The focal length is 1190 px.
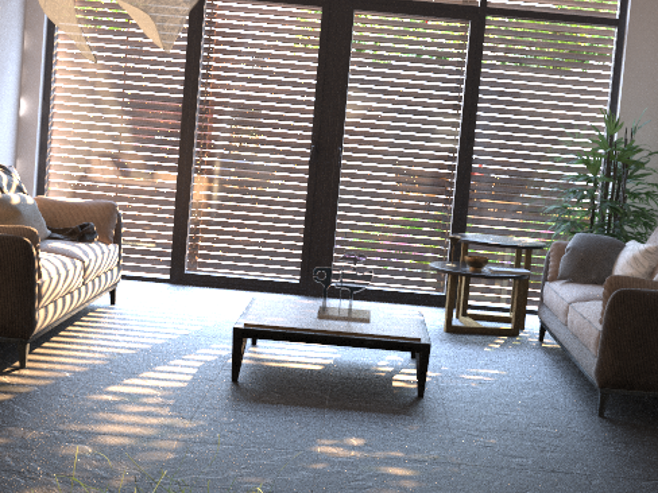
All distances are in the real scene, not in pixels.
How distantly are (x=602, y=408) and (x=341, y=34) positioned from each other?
4314 millimetres

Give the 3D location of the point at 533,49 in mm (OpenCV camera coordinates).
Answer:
(1634, -1580, 9458)

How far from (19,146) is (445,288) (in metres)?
3.56

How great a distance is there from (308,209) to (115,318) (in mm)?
2207

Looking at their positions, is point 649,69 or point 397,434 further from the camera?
point 649,69

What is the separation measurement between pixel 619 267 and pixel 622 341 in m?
1.65

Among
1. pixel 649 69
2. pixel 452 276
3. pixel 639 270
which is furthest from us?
pixel 649 69

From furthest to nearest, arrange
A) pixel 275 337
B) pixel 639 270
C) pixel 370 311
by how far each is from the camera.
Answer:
pixel 639 270, pixel 370 311, pixel 275 337

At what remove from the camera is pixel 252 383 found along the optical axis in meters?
6.34

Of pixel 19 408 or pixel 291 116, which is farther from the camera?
pixel 291 116

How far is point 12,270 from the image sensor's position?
20.3 ft

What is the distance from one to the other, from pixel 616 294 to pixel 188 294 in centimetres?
400

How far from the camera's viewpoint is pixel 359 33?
9493 mm

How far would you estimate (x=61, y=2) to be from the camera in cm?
104

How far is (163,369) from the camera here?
650cm

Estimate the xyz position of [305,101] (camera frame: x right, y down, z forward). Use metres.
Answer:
(-0.19, -1.16, 9.56)

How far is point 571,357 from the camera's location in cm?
708

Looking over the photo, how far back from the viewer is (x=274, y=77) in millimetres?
9551

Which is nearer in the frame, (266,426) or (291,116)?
(266,426)

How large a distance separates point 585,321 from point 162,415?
2.50 m

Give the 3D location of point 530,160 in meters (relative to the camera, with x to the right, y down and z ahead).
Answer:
(1.63, -0.69, 9.55)

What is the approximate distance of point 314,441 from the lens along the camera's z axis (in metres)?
5.30

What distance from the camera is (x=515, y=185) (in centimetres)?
957
